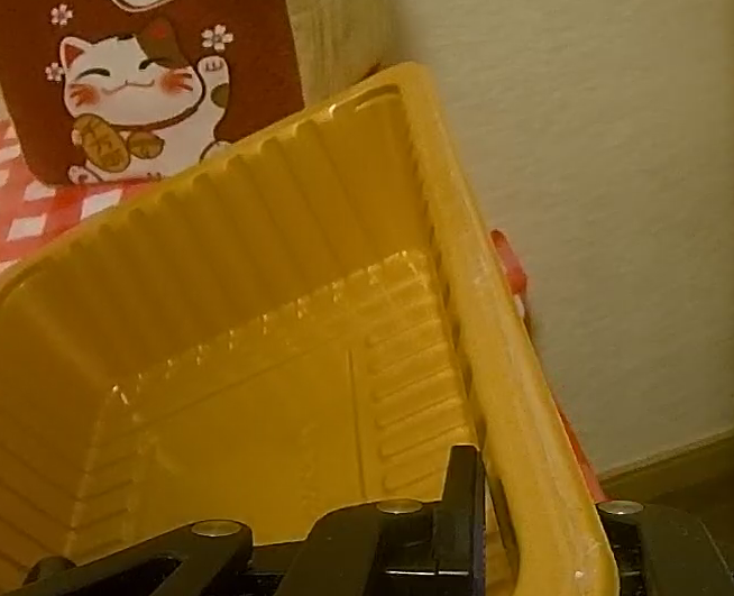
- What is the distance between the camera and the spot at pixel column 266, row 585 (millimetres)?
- roughly 90 millimetres
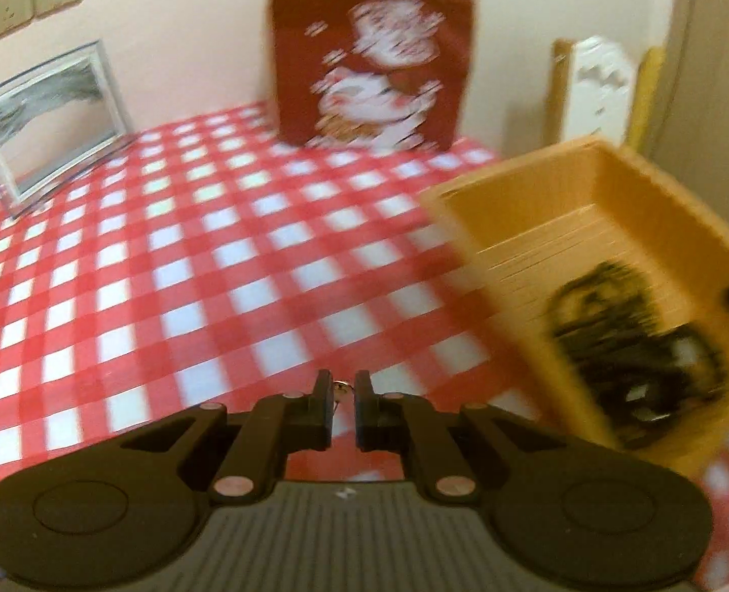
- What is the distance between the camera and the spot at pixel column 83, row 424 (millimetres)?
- roughly 181 millimetres
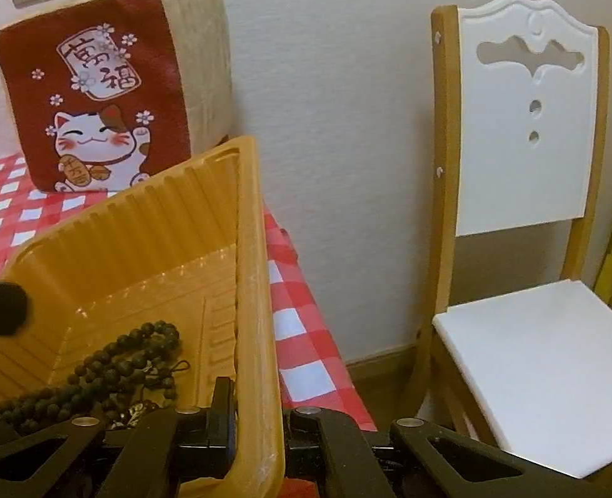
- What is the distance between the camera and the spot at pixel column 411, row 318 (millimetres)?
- roughly 1140 millimetres
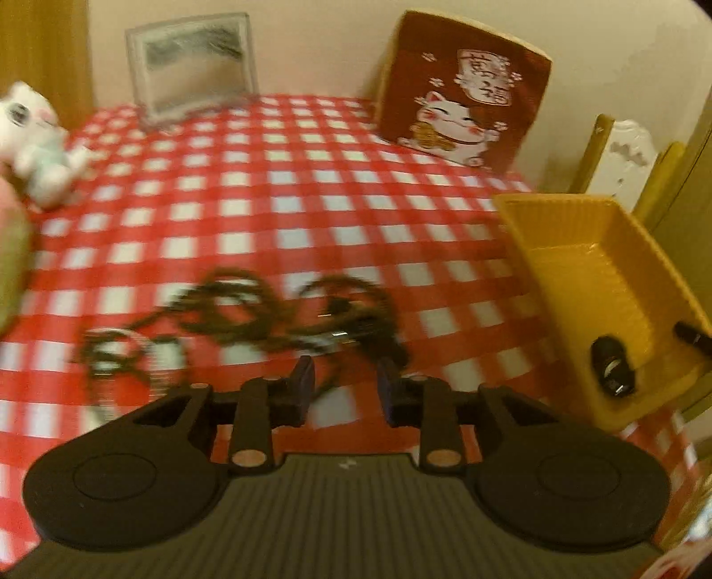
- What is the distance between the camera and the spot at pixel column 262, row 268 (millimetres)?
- roughly 285 millimetres
